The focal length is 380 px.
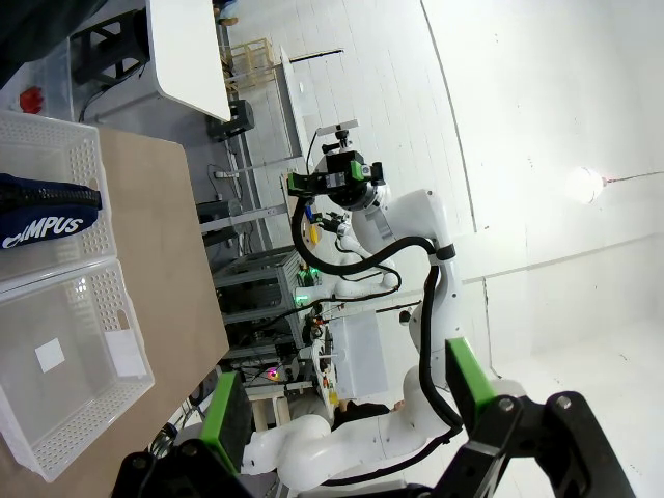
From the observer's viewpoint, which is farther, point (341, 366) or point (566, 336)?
point (566, 336)

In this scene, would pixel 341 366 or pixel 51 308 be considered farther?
pixel 341 366

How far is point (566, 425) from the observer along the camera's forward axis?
0.08 m

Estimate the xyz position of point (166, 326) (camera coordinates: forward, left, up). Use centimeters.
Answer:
(74.5, 35.8, -15.3)

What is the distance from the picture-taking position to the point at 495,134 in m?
3.46

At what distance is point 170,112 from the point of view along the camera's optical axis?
8.612 ft

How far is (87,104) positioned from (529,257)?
4.01 m

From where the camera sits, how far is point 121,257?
2.077ft

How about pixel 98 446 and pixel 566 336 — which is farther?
pixel 566 336

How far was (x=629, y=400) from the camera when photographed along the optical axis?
7.776 feet

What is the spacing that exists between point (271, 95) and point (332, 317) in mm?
2519

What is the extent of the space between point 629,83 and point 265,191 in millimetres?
4432

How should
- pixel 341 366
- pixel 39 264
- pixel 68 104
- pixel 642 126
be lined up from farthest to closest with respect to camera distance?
pixel 642 126
pixel 341 366
pixel 68 104
pixel 39 264

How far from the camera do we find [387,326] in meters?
3.72

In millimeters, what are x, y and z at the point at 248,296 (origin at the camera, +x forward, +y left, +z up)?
(2668, 613, -297)

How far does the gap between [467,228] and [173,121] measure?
2928mm

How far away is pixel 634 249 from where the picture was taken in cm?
334.6

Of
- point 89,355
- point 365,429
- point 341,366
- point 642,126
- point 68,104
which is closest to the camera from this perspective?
point 89,355

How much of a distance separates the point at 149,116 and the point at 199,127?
890 mm

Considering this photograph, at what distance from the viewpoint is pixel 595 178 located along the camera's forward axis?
2.42 metres

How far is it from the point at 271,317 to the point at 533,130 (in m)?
3.15

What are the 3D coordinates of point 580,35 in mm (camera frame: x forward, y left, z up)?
(3039, -2772, 2459)

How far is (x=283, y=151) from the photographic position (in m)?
3.89
